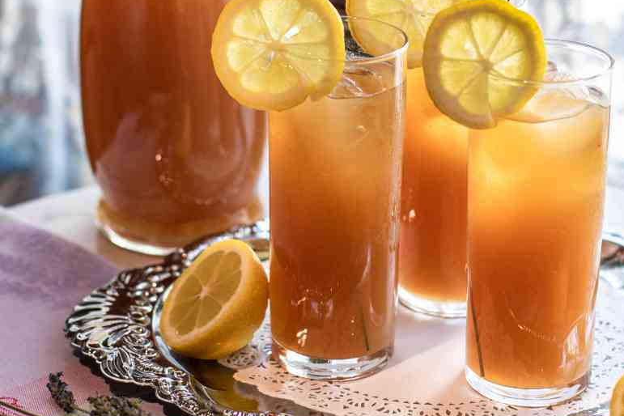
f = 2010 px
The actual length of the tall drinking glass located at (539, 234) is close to 15.5 cm.
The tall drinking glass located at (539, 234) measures 5.5 cm across.
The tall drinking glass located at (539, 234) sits 85.2 cm from the camera.
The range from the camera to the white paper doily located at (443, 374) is 89.2 cm.
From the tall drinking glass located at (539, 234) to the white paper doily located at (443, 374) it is 8.7 cm.
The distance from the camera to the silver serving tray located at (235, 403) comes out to 85.8 cm.
